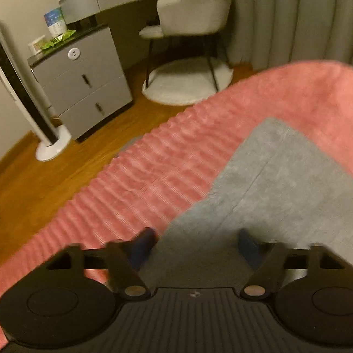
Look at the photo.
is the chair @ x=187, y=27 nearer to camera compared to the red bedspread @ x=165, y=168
no
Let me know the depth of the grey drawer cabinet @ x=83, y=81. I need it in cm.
I'd estimate 80.9 centimeters.
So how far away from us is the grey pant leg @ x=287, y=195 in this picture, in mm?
The camera is 137 millimeters from the grey pant leg @ x=287, y=195.
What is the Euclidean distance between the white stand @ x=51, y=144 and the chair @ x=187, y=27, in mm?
Close to 979 millimeters.
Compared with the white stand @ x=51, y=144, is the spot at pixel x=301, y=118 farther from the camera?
no
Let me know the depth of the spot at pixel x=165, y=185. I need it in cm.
It's about 16.9 centimeters away.
